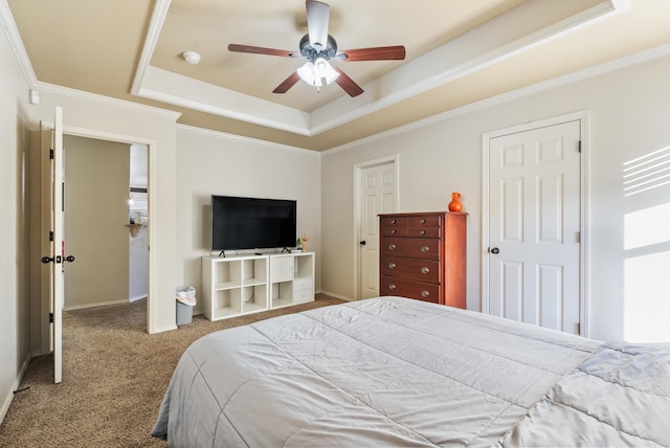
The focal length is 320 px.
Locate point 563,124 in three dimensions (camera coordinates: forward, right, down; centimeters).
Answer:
(267, 192, -84)

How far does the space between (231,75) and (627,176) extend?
138 inches

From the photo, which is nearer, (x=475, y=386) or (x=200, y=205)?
(x=475, y=386)

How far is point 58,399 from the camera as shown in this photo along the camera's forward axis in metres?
2.13

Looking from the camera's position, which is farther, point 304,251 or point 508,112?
point 304,251

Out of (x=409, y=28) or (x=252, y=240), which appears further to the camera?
(x=252, y=240)

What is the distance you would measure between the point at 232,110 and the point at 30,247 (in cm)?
226

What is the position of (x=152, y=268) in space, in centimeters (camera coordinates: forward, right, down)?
(335, -193, 47)

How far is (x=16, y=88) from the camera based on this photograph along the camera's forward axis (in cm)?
229

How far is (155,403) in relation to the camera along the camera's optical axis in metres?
2.08

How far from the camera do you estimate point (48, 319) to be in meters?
2.91

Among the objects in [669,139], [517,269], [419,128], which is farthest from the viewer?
[419,128]

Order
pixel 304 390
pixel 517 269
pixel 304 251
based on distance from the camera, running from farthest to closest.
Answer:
pixel 304 251, pixel 517 269, pixel 304 390

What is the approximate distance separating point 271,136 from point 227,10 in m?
2.15

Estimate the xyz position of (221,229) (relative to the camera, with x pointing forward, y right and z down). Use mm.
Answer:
(4027, -1439, 73)

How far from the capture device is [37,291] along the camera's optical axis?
2.85 metres

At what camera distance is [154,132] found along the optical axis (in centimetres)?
337

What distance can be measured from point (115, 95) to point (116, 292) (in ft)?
10.1

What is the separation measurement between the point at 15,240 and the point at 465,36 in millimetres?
3669

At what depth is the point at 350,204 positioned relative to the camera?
188 inches

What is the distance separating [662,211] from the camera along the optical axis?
2.23 meters

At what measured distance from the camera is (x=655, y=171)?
226 cm

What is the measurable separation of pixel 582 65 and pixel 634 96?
428 mm
